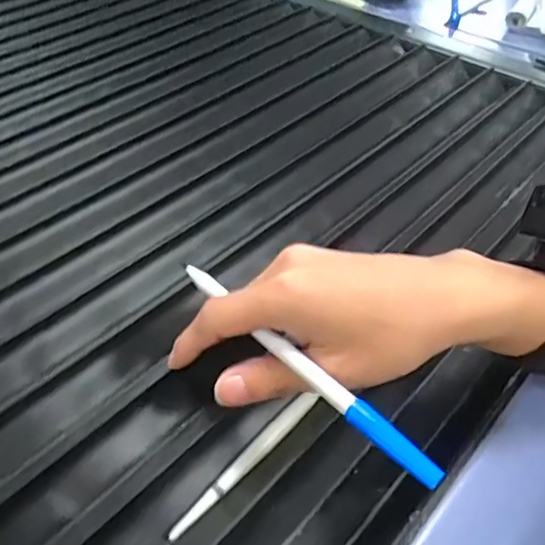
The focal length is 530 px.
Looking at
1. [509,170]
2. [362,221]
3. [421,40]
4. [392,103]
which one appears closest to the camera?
[362,221]

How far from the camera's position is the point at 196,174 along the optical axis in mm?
466

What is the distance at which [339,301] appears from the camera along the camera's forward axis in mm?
250

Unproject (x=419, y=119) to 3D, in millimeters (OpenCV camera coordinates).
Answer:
(152, -159, 552)

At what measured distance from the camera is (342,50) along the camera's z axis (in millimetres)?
621

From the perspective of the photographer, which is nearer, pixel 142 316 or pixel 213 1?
pixel 142 316

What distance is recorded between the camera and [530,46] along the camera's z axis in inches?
24.03

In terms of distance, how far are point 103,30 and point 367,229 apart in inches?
18.33

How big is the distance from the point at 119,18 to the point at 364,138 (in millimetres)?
396

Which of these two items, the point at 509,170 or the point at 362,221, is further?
the point at 509,170

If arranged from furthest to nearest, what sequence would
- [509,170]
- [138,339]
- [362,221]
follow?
[509,170]
[362,221]
[138,339]

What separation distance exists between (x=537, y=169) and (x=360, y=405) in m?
0.363

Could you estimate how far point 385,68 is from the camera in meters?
0.576

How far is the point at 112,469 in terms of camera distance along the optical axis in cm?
30.2

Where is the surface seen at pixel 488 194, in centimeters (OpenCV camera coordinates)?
(19.0, -6.9, 47.0)

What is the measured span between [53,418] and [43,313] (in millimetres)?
85

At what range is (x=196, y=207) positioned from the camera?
440 millimetres

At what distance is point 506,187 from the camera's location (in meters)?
0.474

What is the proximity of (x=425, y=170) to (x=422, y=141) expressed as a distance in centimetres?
6.7

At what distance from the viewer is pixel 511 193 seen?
0.473m

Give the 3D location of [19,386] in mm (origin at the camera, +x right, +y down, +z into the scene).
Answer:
(-156, 70, 329)

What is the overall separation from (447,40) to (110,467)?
61.0 centimetres

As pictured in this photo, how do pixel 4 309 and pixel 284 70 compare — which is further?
pixel 284 70
